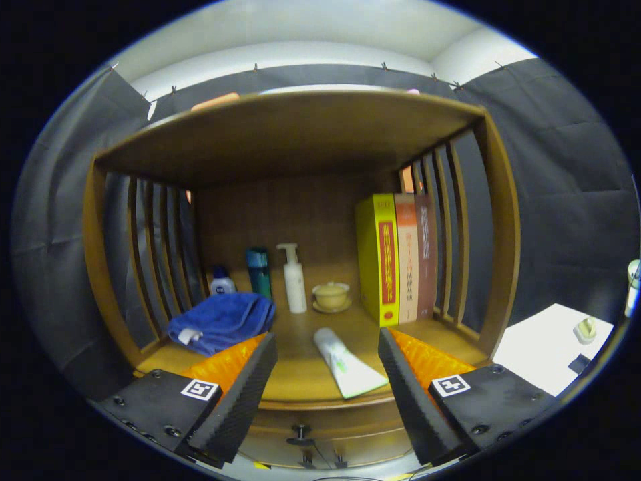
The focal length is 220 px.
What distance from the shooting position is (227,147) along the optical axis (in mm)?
304

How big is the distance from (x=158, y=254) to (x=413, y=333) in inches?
22.35

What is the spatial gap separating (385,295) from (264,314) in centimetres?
23.1

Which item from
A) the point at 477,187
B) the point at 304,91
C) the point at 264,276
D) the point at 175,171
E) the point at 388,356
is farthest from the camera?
the point at 477,187

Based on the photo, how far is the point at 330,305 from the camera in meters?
0.48

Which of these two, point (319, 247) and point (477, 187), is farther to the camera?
point (477, 187)

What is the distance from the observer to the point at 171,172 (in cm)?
34.7

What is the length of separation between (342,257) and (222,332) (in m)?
0.35

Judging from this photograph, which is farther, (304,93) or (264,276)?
(264,276)

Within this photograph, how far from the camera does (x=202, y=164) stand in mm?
351

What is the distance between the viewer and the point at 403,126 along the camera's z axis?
0.27 meters

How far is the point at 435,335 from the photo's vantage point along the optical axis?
0.32 meters

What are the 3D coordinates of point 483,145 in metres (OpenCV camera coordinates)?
(0.226, -0.156, 0.213)

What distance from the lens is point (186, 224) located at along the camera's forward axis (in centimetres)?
52.3

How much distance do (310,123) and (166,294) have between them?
0.49 m

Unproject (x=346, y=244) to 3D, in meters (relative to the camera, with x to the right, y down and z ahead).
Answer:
(0.067, 0.011, 0.557)

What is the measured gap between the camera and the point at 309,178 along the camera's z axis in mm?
552
